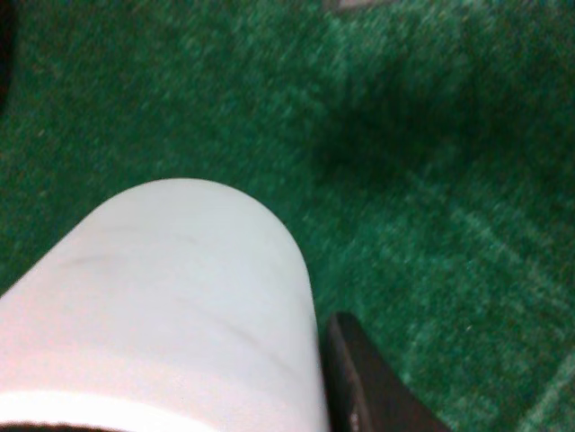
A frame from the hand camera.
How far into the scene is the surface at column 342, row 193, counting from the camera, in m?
0.315m.
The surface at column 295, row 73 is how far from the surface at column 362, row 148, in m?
The distance is about 0.057m.
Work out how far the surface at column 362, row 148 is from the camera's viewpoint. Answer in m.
Roughly 0.314m from the viewpoint.
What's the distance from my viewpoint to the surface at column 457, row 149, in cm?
That's 31.7cm.
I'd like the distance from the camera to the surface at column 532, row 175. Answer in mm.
Looks like 320mm.
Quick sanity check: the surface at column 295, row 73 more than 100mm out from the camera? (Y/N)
Y
